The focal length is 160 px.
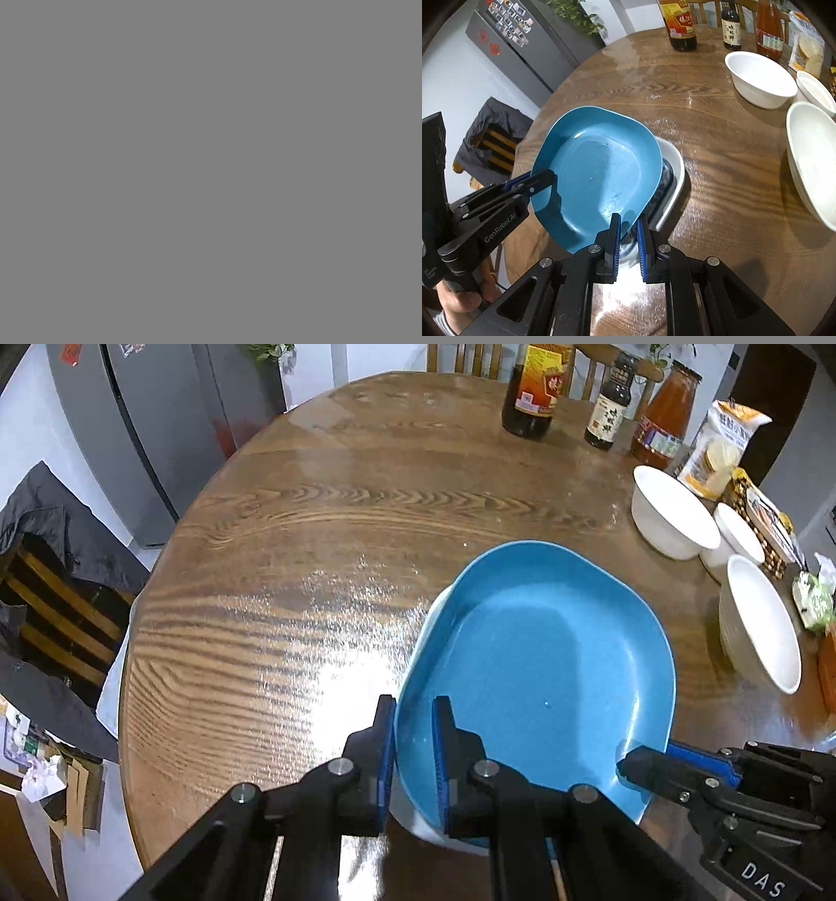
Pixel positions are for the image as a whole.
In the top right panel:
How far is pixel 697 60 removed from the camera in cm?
23.4

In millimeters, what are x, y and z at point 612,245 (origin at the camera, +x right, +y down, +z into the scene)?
(-9, 37, 82)

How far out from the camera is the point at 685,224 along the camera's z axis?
14.4 centimetres

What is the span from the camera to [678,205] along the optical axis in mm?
153

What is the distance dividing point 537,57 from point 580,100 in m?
1.07

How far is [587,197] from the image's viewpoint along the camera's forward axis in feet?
0.50

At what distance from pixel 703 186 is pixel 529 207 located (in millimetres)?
264

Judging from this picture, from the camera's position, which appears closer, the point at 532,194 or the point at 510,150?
the point at 532,194

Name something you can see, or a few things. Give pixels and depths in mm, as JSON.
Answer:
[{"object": "blue plate", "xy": [600, 170], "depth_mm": 155}]

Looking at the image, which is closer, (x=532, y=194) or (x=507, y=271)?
(x=532, y=194)

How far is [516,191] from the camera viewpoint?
0.11 metres

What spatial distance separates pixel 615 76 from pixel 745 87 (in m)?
0.26

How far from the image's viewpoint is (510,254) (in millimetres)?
215

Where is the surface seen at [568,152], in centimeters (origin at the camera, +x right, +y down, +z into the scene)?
(-6.6, -2.7, 16.7)

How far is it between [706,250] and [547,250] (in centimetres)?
20.1

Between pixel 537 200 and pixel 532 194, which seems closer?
pixel 532 194

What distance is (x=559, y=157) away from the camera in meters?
0.17

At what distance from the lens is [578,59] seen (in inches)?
36.11
